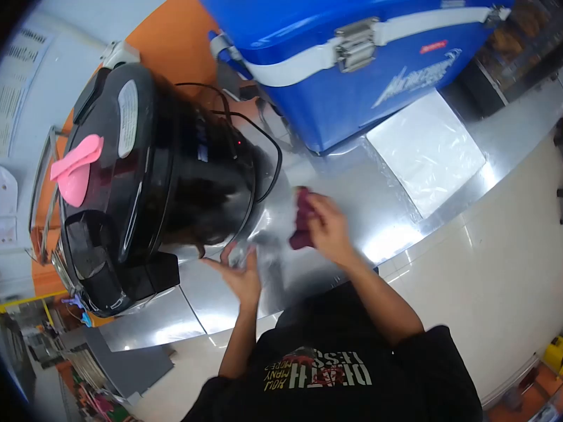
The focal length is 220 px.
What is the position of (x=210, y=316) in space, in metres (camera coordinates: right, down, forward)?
(-0.247, 0.353, 0.640)

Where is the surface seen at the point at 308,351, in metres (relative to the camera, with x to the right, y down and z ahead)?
(0.034, 0.200, 0.260)

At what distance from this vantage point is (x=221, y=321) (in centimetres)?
62.3

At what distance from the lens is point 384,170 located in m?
0.449

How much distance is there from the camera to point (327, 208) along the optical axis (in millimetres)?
392

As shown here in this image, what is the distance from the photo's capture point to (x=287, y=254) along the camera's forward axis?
56.0 cm

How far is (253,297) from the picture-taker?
0.405m

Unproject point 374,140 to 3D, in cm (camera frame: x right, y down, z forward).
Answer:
(21.1, -16.5, 44.8)

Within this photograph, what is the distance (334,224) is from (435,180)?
29.4 cm

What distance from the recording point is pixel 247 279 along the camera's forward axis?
409mm

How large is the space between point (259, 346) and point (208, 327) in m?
0.233

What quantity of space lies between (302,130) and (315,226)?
26.4cm

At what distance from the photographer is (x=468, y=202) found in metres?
0.398

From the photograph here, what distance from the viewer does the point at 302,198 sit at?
41.1 cm

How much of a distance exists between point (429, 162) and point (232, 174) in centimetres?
48.5

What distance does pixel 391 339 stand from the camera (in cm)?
31.9
